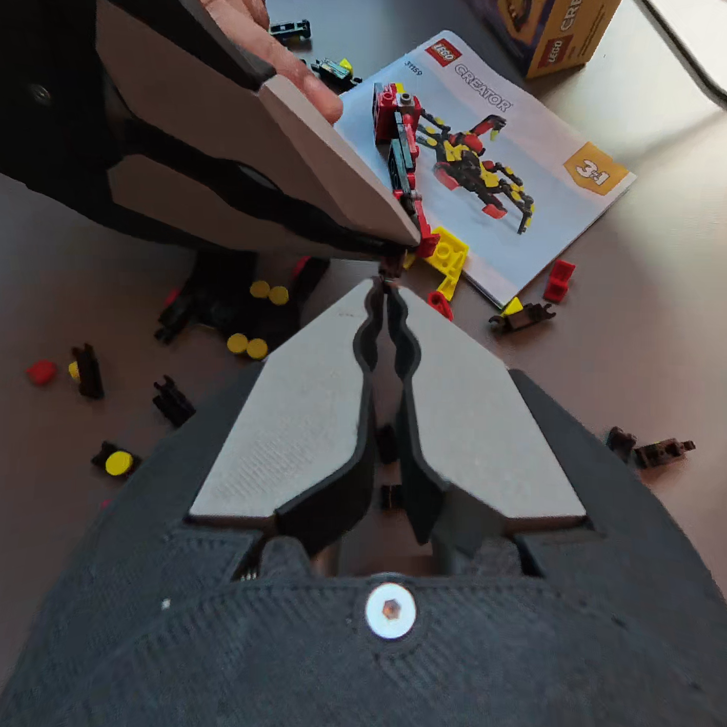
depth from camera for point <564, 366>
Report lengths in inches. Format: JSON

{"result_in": 6.6}

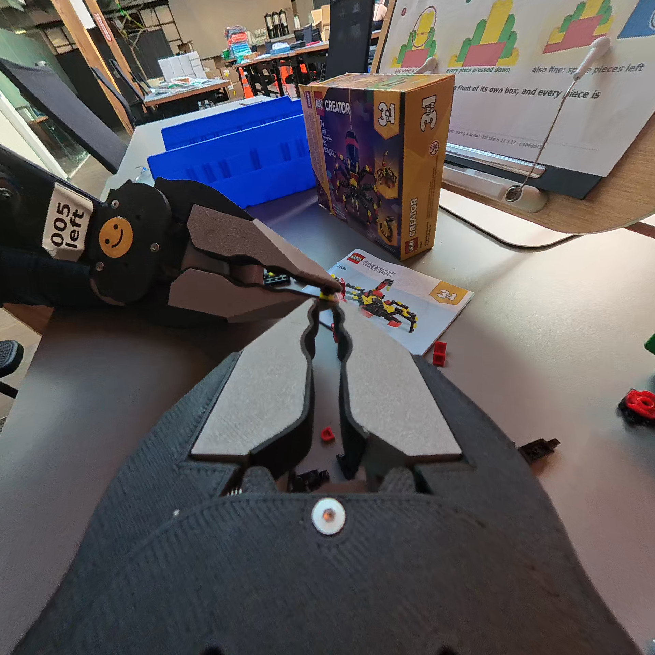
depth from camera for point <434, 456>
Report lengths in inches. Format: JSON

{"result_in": 2.5}

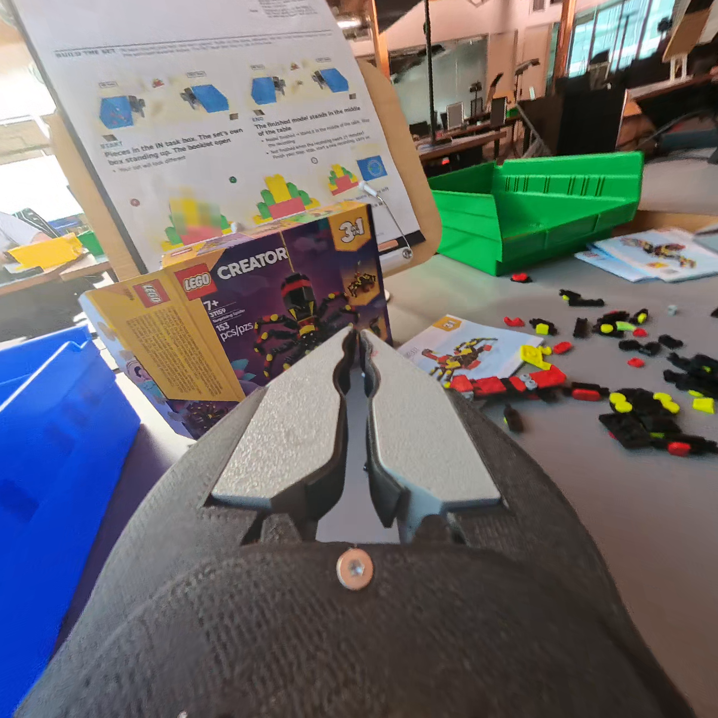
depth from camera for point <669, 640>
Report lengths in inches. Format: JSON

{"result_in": 4.6}

